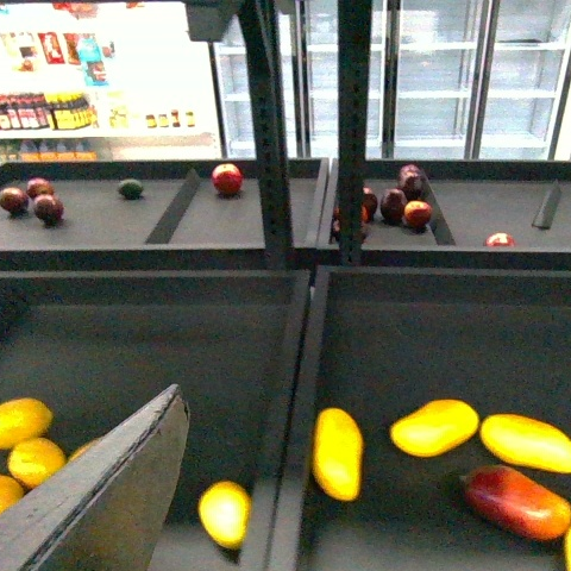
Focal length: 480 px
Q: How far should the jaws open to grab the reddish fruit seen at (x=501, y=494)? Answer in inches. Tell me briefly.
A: Somewhere near 2.5 in.
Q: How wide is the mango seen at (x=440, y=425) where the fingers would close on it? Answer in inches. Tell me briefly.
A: Just about 2.6 in.
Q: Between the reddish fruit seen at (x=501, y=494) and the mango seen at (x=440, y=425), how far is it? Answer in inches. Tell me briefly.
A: approx 4.8 in
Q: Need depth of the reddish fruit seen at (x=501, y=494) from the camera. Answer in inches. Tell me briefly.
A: Roughly 20.6 in.
